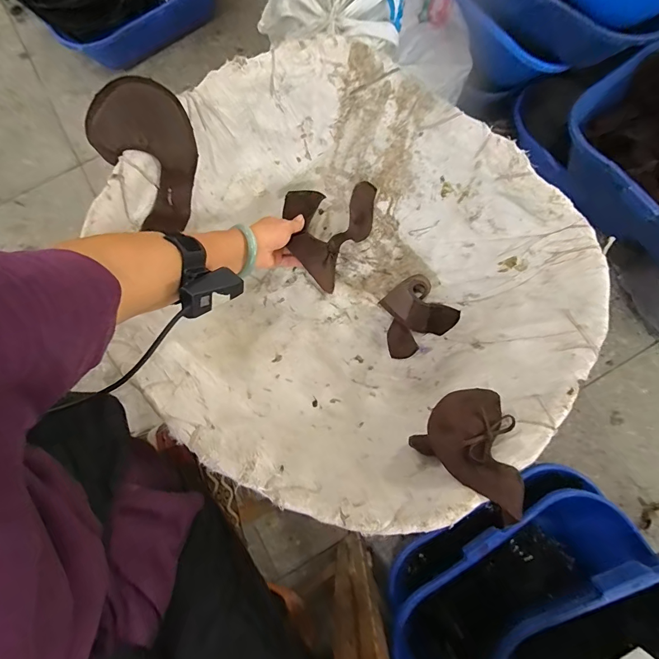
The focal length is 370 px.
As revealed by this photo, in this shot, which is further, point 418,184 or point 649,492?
point 649,492

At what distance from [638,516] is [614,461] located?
130 millimetres

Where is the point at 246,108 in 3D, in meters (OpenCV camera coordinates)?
(-0.114, -0.307, 0.508)

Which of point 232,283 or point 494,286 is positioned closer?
point 232,283

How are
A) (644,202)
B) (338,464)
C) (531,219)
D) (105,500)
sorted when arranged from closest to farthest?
(105,500) → (338,464) → (531,219) → (644,202)

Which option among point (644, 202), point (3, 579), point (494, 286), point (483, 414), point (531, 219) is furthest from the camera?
point (644, 202)

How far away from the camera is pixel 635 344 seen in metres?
0.994

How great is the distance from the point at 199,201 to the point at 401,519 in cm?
49.1

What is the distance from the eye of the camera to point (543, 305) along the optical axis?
498 mm

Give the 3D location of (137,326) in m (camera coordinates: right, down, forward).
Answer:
(-0.225, -0.004, 0.429)

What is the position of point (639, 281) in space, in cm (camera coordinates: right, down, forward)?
(79.7, -12.3, 94.2)

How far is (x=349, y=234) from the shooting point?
1.867ft

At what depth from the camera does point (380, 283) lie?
60.5 cm

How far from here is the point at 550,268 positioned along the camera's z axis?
502mm

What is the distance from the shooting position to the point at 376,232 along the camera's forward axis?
0.619 metres

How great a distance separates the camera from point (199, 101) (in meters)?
0.476

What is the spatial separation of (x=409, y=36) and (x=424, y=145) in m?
0.449

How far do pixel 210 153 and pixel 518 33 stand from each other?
2.609 ft

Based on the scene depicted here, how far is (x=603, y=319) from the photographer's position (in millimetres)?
429

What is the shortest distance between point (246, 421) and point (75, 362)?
0.839 ft

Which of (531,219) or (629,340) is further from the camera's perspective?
(629,340)

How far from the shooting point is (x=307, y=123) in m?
0.557

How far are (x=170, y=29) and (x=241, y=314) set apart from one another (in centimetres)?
120.6
